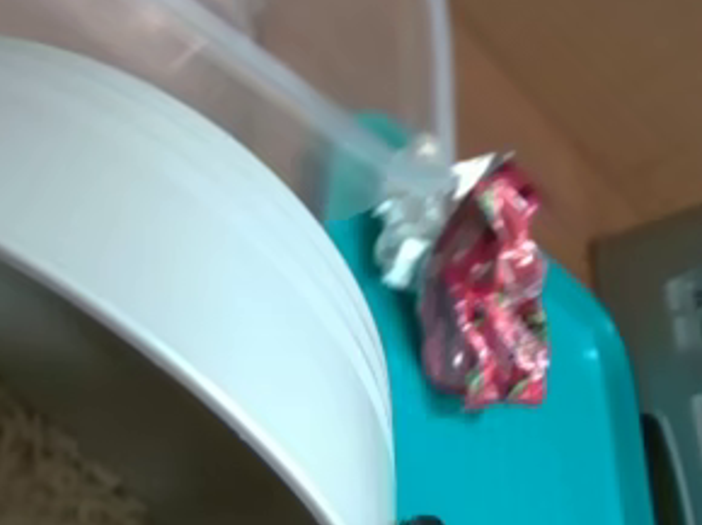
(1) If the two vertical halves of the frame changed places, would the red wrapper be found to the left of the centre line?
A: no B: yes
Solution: B
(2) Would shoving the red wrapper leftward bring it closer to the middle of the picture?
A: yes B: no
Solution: A
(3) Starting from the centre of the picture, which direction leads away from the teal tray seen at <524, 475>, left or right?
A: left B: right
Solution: A
